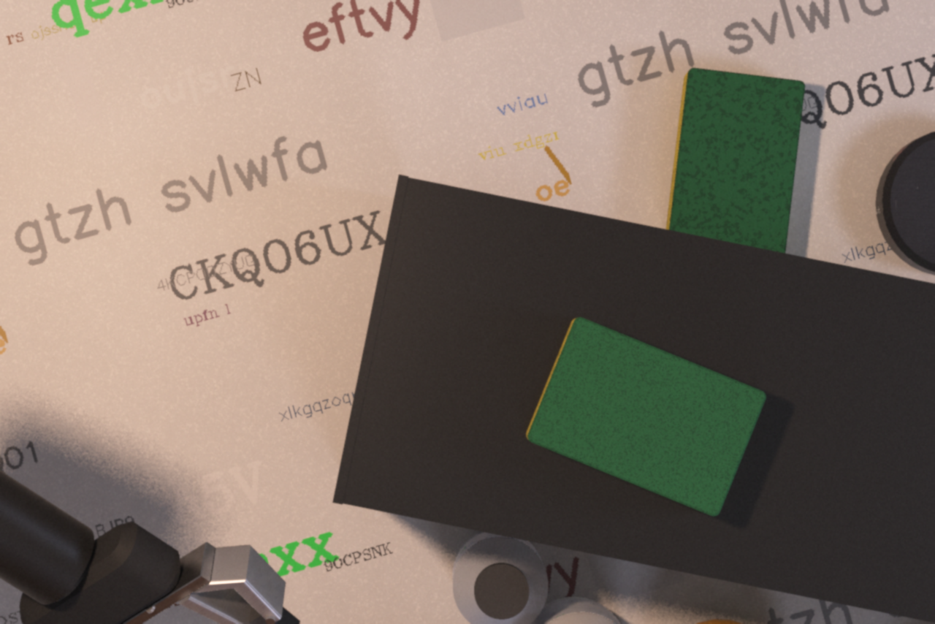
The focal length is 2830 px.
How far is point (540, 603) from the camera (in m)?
1.571
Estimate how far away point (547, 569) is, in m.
1.664
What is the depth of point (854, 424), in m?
1.441
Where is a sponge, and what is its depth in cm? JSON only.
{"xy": [735, 157], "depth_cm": 163.5}
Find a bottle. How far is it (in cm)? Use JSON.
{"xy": [499, 580], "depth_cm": 153.7}
